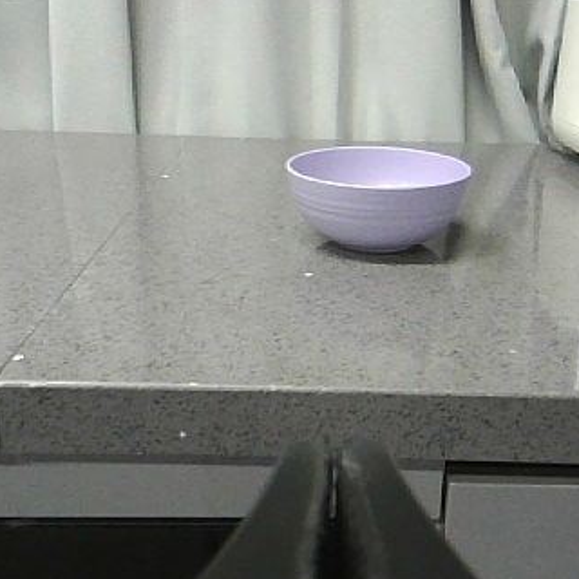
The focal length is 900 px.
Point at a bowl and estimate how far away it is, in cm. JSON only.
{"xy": [371, 198], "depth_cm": 59.4}
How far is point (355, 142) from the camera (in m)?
1.054
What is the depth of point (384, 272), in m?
0.607
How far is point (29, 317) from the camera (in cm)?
52.1
